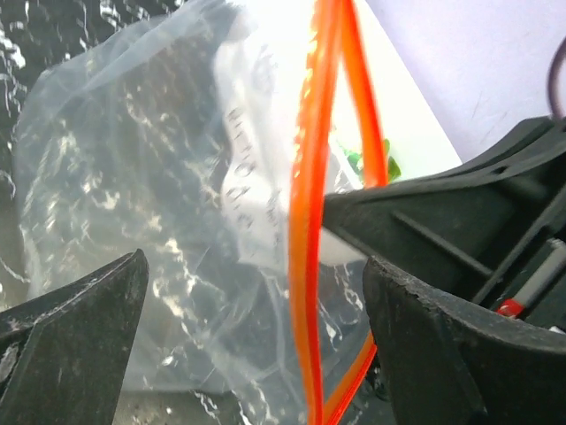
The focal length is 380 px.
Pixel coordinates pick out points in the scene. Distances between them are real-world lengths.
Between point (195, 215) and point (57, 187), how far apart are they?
15.5 centimetres

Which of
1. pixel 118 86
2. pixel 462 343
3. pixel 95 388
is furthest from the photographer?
pixel 118 86

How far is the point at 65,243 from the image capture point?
36.5cm

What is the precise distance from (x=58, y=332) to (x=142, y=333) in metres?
0.325

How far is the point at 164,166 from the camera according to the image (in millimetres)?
467

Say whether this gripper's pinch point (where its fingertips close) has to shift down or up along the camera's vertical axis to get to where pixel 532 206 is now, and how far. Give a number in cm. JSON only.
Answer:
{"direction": "up", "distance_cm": 2.3}

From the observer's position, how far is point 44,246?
0.351m

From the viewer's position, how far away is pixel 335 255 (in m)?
0.543

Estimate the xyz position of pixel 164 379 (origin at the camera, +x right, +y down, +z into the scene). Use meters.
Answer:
(-0.119, 0.169, 0.376)

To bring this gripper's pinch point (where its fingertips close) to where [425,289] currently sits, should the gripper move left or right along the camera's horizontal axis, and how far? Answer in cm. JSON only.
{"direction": "right", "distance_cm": 5.1}

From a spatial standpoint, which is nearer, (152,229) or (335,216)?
(335,216)

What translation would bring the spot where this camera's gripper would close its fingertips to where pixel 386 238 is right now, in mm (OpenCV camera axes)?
(59, -8, 29)

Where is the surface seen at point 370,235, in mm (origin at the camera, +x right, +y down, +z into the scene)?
(40, 11, 178)

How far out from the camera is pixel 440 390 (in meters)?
0.086

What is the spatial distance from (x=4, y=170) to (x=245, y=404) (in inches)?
13.75

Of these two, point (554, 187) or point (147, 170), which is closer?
point (554, 187)

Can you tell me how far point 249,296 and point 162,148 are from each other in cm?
21.5

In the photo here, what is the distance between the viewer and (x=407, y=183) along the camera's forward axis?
18.1 cm

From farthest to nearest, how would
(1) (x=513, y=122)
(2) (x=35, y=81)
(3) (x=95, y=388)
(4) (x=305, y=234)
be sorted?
(1) (x=513, y=122)
(2) (x=35, y=81)
(4) (x=305, y=234)
(3) (x=95, y=388)

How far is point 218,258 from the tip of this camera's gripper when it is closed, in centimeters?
32.9

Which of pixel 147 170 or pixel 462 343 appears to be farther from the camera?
pixel 147 170

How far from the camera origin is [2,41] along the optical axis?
0.401m

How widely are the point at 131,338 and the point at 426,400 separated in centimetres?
9.7

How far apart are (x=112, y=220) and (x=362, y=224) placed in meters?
0.315

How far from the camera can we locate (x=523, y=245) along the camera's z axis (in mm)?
160

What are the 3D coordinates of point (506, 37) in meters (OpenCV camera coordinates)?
(0.357, -0.280, 0.634)

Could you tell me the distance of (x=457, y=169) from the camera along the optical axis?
19.7cm
